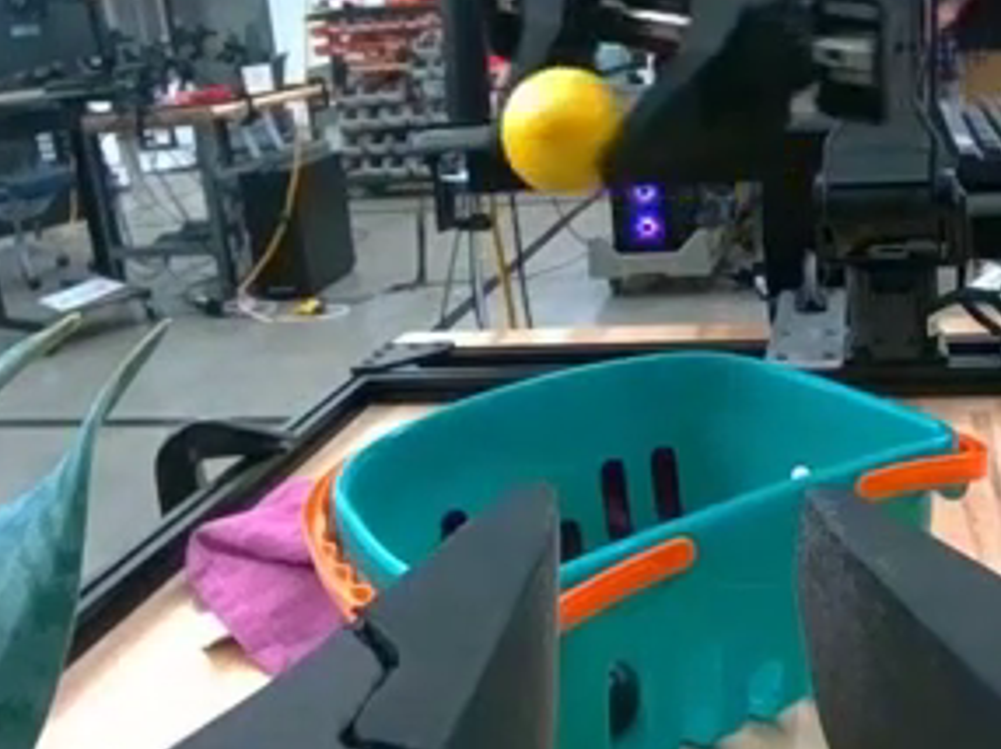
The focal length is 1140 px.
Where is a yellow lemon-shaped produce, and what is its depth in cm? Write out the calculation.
Position in the image: (561, 113)
Edge pixels: (561, 68), (561, 190)
Size in pixels = 190 - 68 = 122 px
Physical size: about 3.9 cm
Distance from the camera = focal length * physical size / size in pixels = 1140 * 3.9 / 122 = 36.4 cm
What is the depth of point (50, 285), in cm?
396.3
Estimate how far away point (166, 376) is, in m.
3.18
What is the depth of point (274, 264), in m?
3.83
